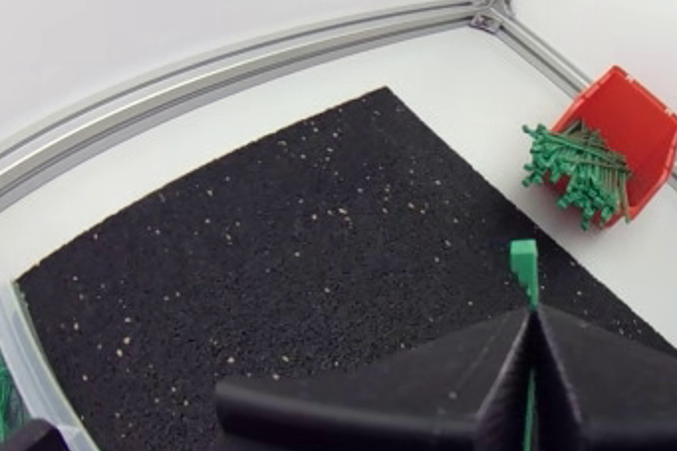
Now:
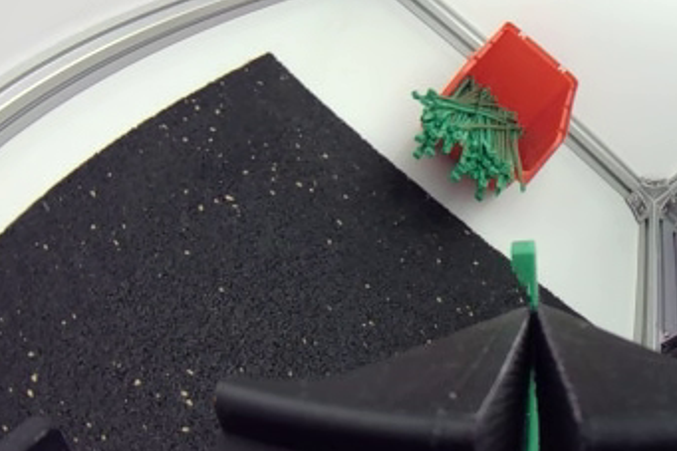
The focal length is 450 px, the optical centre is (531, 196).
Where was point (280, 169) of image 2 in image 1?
[394, 191]
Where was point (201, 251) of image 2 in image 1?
[311, 254]
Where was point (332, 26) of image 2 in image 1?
[446, 67]
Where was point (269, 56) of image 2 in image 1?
[385, 90]
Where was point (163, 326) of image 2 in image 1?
[265, 316]
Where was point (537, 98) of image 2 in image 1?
[644, 139]
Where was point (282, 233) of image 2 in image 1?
[392, 247]
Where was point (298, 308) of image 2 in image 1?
[400, 316]
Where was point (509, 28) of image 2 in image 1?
[616, 71]
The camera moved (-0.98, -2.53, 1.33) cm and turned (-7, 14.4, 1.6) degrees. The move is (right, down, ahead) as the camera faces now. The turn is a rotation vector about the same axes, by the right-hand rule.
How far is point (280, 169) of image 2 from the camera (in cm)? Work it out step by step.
In image 1: (394, 191)
Lens distortion: too large to triangulate
Depth ≈ 36.3 cm
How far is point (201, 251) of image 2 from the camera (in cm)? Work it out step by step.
In image 1: (311, 254)
Lens distortion: too large to triangulate
Depth ≈ 27.0 cm
